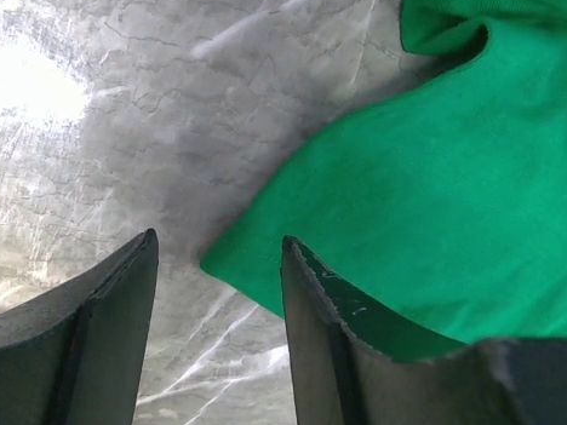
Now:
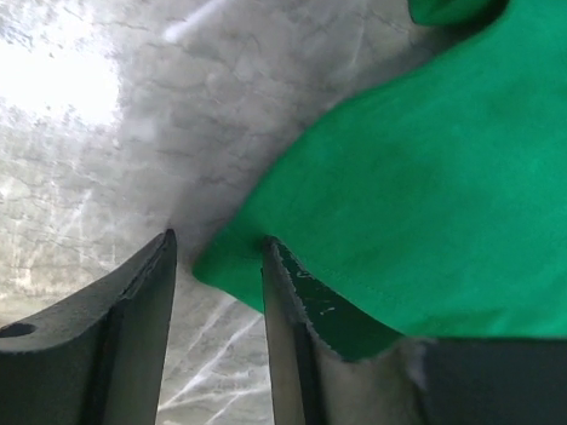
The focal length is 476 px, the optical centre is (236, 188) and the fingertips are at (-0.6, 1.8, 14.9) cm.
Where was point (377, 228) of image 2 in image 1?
[364, 226]
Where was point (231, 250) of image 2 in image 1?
[238, 245]
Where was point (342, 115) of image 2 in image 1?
[341, 127]
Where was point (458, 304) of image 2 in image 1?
[429, 295]
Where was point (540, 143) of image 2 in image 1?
[501, 155]
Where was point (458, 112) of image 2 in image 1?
[437, 127]
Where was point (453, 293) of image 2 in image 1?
[425, 285]
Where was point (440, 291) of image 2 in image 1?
[414, 283]
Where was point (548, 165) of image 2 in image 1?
[506, 174]
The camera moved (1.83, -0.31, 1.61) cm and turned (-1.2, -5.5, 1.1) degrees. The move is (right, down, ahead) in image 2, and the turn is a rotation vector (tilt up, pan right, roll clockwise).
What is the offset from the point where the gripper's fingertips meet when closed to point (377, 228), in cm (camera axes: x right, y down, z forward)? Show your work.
In image 1: (364, 226)
Lens distortion: small
Corrected for the turn = (364, 226) rotated by (1.2, 5.5, -1.1) degrees = (415, 214)
Parallax in x = 415 - 377 = 38 px
Pixels from centre = 415 - 236 = 179 px
Depth = (focal length · move right - pixels from centre · move ahead) / parallax = (476 · 1.83 - 179 · 1.61) / 38 = (871.08 - 288.19) / 38 = 582.89 / 38 = 15.3 cm
Right of the camera = (x - centre x) · depth / focal length = (377 - 236) · 15.3 / 476 = 4.5 cm
Down from the camera = (y - centre y) · depth / focal length = (228 - 188) · 15.3 / 476 = 1.3 cm
From the fingertips = (right, down, depth) - fingertips = (4.5, 1.3, 15.3) - (-0.6, 1.8, 14.9) = (5.1, -0.5, 0.4) cm
If I closed now, would that point be between the fingertips? no
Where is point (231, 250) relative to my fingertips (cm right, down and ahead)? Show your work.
In image 1: (238, 245)
Lens distortion: small
Corrected for the turn = (238, 245) rotated by (1.2, 5.5, -1.1) degrees = (285, 235)
Parallax in x = 285 - 231 = 54 px
Pixels from centre = 285 - 236 = 49 px
Depth = (focal length · move right - pixels from centre · move ahead) / parallax = (476 · 1.83 - 49 · 1.61) / 54 = (871.08 - 78.89) / 54 = 792.19 / 54 = 14.7 cm
Right of the camera = (x - centre x) · depth / focal length = (231 - 236) · 14.7 / 476 = -0.2 cm
Down from the camera = (y - centre y) · depth / focal length = (250 - 188) · 14.7 / 476 = 1.9 cm
From the fingertips = (right, down, depth) - fingertips = (-0.2, 1.9, 14.7) - (-0.6, 1.8, 14.9) = (0.4, 0.1, -0.2) cm
If I closed now, would that point be between the fingertips? yes
